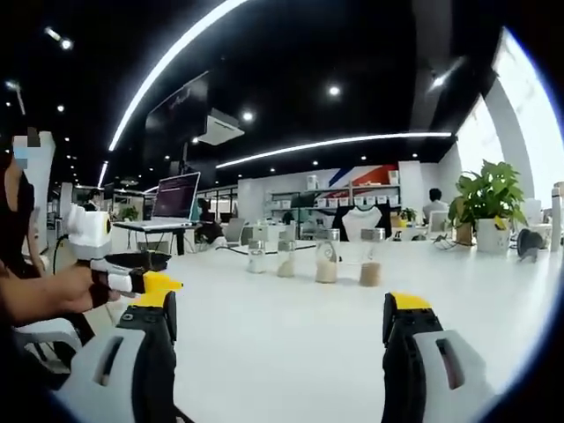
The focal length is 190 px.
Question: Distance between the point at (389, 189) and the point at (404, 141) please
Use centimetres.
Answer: roughly 137.9 centimetres

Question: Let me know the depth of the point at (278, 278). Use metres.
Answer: Looks like 0.434 metres.

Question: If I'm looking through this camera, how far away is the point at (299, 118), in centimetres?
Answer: I'd estimate 342.7 centimetres.

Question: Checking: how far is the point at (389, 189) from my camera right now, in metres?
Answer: I'd say 4.427 metres.

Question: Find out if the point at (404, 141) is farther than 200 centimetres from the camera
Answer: yes

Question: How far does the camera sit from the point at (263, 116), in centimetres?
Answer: 335.6 centimetres from the camera.

